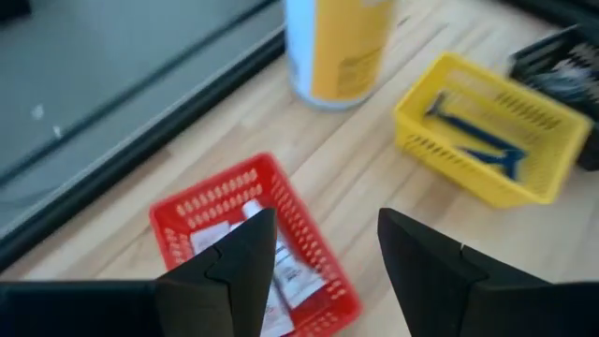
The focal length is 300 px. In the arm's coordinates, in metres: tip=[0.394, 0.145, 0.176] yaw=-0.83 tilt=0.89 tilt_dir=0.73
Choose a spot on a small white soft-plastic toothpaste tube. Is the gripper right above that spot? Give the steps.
Small white soft-plastic toothpaste tube: pixel (300, 281)
Where the gripper would land: (312, 297)
Error right in the picture: about -0.010 m
Error up in the picture: about 0.012 m
Picture right, in the arm's axes = (cos(yaw), sin(yaw)) = (cos(-0.83), sin(-0.83)) = (0.675, -0.738)
Picture up, in the arm's axes = (-sin(yaw), cos(yaw)) = (0.738, 0.675)
Move = error right * picture right + error up * picture up = -0.010 * (0.675, -0.738) + 0.012 * (0.738, 0.675) = (0.002, 0.015) m
New position = tip + move = (0.394, 0.145) + (0.002, 0.015) = (0.396, 0.160) m
Distance to move = sqrt(0.002^2 + 0.015^2) = 0.015 m
Lined up (within 0.02 m)? 0.015 < 0.02, so yes
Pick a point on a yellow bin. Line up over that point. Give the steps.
Yellow bin: pixel (489, 101)
Where the gripper would land: (312, 297)
Error right in the picture: about 0.196 m
Error up in the picture: about 0.195 m
Picture right, in the arm's axes = (cos(yaw), sin(yaw)) = (cos(-0.83), sin(-0.83)) = (0.675, -0.738)
Picture up, in the arm's axes = (-sin(yaw), cos(yaw)) = (0.738, 0.675)
Move = error right * picture right + error up * picture up = 0.196 * (0.675, -0.738) + 0.195 * (0.738, 0.675) = (0.276, -0.013) m
New position = tip + move = (0.394, 0.145) + (0.276, -0.013) = (0.670, 0.132) m
Distance to move = sqrt(0.276^2 + (-0.013)^2) = 0.276 m
Lined up already (within 0.02 m)? 0.276 >= 0.02, so no
